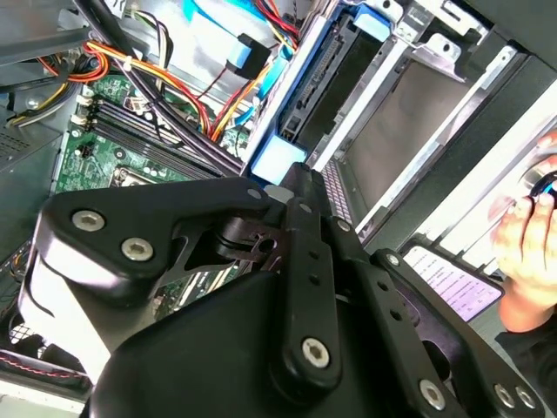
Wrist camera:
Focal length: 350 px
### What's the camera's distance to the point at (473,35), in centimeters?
~15.2 centimeters

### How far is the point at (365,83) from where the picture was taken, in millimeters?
~176 millimeters

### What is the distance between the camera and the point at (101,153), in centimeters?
~34.7 centimeters

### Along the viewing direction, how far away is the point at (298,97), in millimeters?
~183 millimeters

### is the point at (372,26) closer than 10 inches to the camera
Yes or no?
Yes

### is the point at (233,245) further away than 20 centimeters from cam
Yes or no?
No

